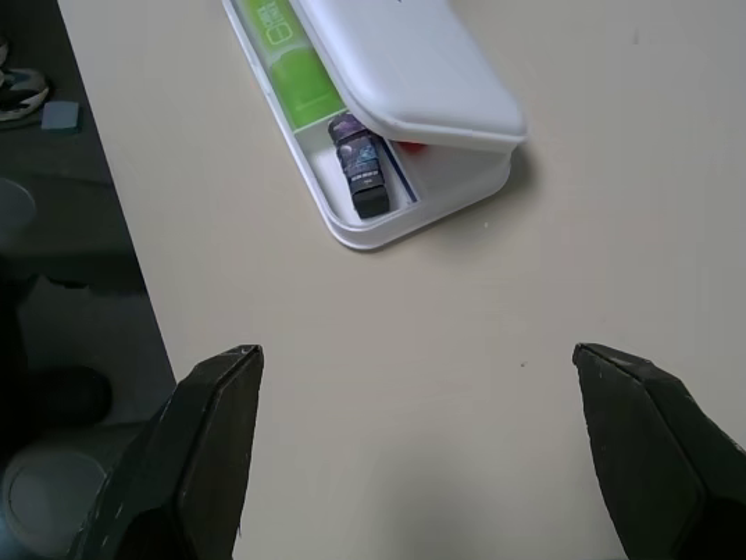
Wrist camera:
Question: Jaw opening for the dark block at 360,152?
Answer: To fit around the dark block at 360,152, the fingers should spread 1.7 centimetres.

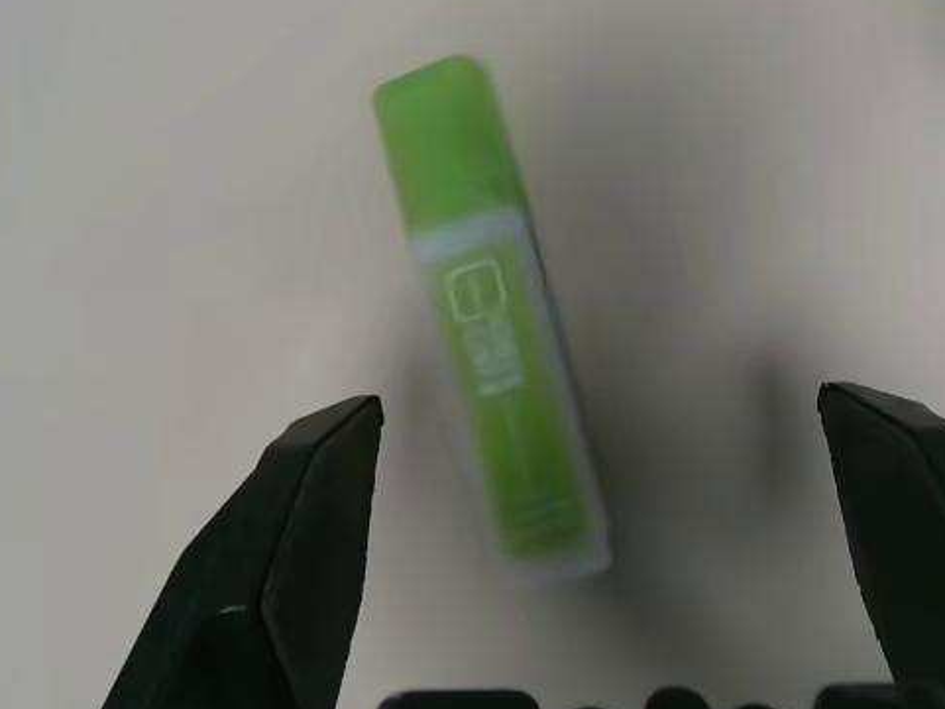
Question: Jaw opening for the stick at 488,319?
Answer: To fit around the stick at 488,319, the fingers should spread 2.3 centimetres.

